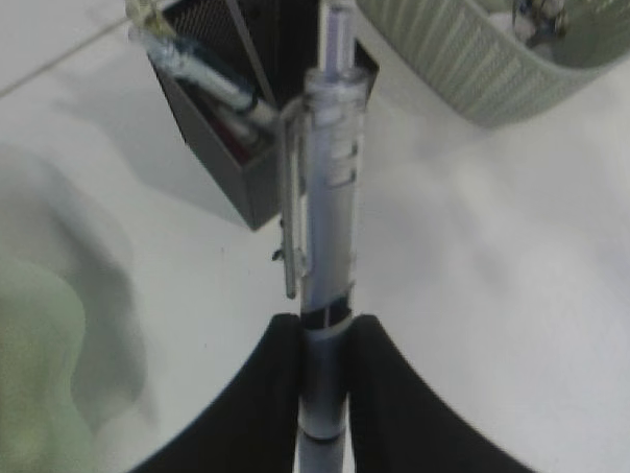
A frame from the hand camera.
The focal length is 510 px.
Along the camera's viewing axis, the pen at (326, 213) is 9.2 centimetres out.
The estimated depth of the surface at (560, 210) from the camera is 31.7 centimetres.
The depth of the surface at (273, 287) is 29.2 centimetres.
The estimated distance from the surface at (422, 386) to the pen at (326, 213) is 3.4 centimetres.
The surface at (122, 329) appears at a camera distance of 28.1 centimetres.
